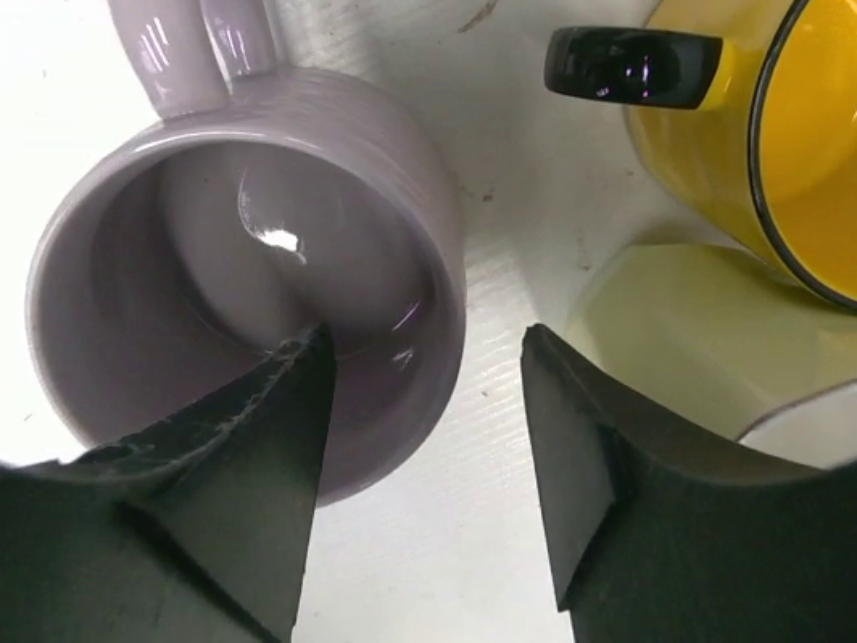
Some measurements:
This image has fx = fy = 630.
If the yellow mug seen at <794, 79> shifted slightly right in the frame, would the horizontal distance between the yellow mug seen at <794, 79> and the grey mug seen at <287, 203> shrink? No
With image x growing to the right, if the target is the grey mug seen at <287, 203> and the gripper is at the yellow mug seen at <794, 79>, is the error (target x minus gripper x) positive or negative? Negative
